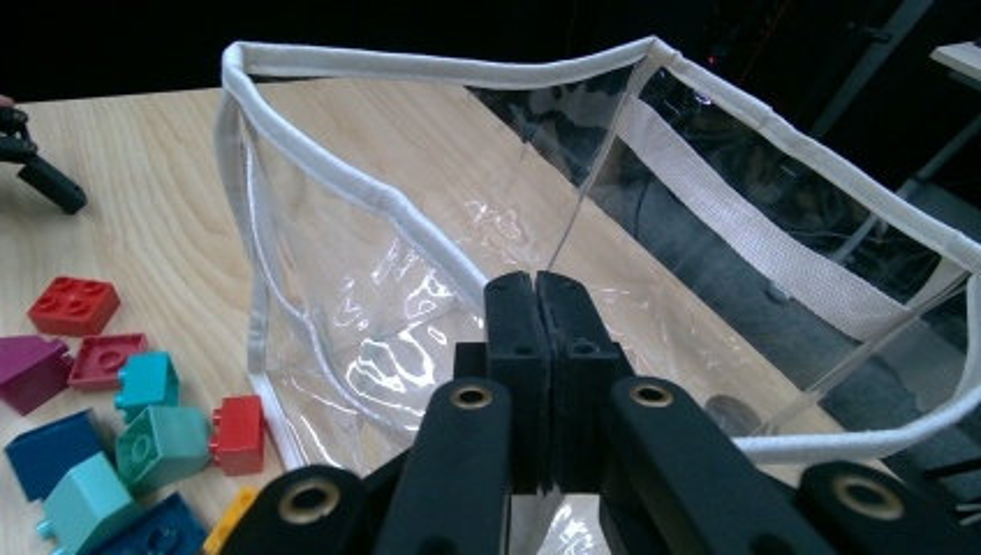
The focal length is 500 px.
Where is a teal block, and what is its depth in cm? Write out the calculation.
Location: (160, 445)
Edge pixels: (148, 408), (175, 482)
Size in pixels = √((175 - 148)² + (482 - 408)²) = 79 px
Real size ≈ 4.2 cm
Distance = focal length × real size / size in pixels = 500 × 4.2 / 79 = 26.6 cm
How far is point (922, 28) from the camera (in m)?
1.502
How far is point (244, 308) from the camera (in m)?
0.349
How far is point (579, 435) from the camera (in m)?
0.077
